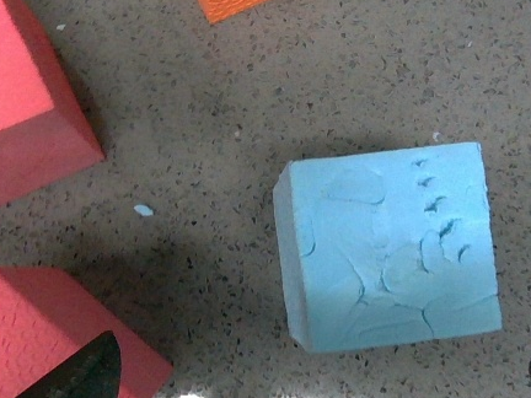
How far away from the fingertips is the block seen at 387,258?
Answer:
The Euclidean distance from the gripper fingertips to the block seen at 387,258 is 2 inches.
